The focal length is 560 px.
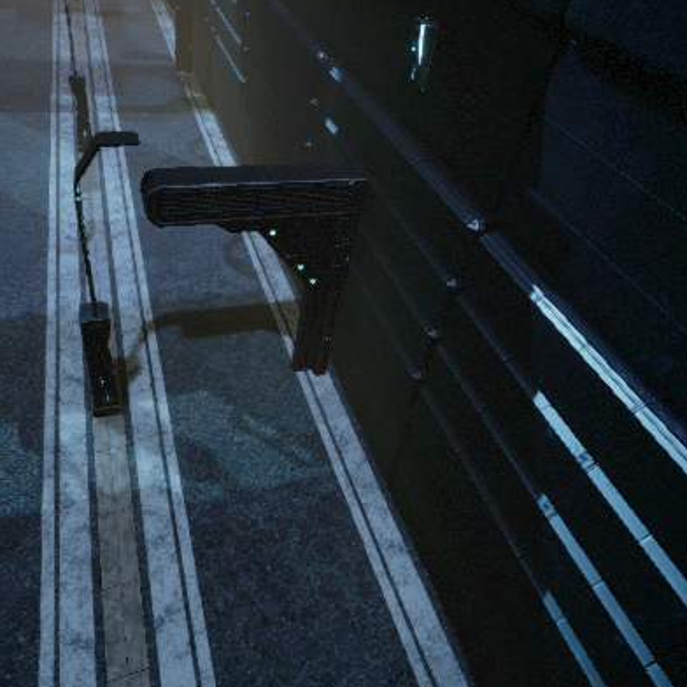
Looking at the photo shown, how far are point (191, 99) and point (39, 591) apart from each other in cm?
1908

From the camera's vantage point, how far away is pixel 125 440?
420 inches

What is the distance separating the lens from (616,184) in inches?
200

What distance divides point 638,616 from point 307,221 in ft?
22.7

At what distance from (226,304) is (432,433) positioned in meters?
7.08

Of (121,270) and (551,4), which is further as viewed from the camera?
(121,270)

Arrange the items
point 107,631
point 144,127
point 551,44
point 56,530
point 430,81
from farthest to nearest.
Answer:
point 144,127 > point 56,530 > point 107,631 > point 430,81 > point 551,44

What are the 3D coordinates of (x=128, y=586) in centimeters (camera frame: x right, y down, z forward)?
(-331, 368, 897)

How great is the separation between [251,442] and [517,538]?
5619mm

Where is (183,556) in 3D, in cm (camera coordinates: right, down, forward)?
(-262, 341, 944)

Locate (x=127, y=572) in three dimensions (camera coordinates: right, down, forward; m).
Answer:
(-3.40, 3.53, 9.10)

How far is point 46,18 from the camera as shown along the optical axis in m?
25.8

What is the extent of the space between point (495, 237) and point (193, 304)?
8813 millimetres

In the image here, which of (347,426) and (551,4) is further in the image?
(347,426)

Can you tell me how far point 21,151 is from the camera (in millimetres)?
17098

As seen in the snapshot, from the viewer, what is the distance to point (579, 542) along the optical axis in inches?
244

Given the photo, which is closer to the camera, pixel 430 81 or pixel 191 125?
pixel 430 81

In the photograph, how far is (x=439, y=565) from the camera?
9.50m

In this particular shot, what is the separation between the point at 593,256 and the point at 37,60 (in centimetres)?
2513

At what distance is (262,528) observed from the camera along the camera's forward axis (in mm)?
9991

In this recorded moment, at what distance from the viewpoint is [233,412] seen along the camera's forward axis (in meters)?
11.6

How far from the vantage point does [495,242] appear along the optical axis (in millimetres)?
6608

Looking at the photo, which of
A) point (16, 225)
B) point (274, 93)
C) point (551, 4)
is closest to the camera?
point (551, 4)
